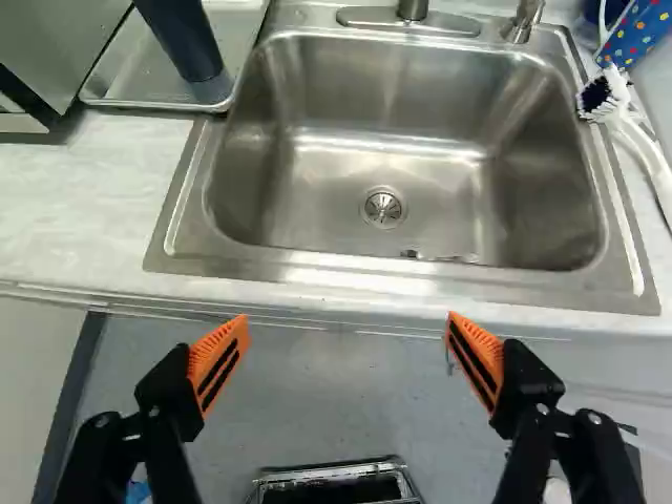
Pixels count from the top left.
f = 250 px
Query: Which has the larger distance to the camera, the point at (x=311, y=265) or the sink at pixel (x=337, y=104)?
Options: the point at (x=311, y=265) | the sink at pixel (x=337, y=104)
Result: the sink at pixel (x=337, y=104)
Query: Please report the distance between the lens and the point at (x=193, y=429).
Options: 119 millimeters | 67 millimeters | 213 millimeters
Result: 119 millimeters
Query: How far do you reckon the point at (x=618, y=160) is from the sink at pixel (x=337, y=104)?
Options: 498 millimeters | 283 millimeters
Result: 498 millimeters
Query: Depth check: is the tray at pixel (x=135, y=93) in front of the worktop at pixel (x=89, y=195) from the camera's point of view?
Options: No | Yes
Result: No
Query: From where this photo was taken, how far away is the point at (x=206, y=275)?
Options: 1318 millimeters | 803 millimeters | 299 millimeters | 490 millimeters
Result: 299 millimeters
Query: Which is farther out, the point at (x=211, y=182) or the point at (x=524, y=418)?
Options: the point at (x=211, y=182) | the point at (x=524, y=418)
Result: the point at (x=211, y=182)
